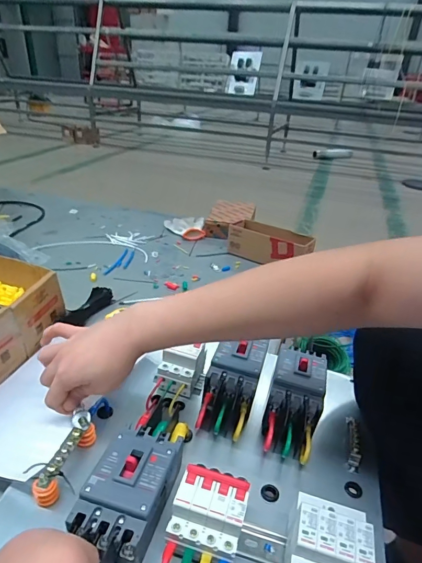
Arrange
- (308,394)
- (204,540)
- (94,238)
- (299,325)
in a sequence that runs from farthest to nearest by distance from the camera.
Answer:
(94,238) > (308,394) > (299,325) > (204,540)

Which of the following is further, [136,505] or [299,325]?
[299,325]

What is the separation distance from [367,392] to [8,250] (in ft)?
2.856

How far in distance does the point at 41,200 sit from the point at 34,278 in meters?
0.804

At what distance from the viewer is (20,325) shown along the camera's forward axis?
2.099ft

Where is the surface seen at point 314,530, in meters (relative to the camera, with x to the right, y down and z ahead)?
(0.098, 0.237, 0.347)

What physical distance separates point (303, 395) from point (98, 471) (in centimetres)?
28.9

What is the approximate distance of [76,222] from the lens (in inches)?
51.51

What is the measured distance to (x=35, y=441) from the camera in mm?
464

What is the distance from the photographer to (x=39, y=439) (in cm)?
46.6

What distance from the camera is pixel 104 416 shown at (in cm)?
53.2

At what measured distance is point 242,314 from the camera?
42.5 centimetres

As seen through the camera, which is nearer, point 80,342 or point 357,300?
point 357,300

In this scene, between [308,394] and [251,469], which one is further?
[308,394]

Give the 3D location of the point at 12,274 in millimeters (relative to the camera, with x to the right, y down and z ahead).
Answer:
(-392, -10, 777)

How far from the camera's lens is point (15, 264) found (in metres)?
0.771

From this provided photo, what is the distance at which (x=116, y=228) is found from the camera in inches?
50.15

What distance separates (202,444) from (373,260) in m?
0.316

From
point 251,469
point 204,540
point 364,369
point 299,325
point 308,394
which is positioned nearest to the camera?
point 204,540

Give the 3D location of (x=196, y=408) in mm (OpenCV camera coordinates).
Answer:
(-22, 193, 573)

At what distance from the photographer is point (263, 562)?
37.9 centimetres

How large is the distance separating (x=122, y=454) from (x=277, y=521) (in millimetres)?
194

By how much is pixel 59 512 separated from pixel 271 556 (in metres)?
0.238
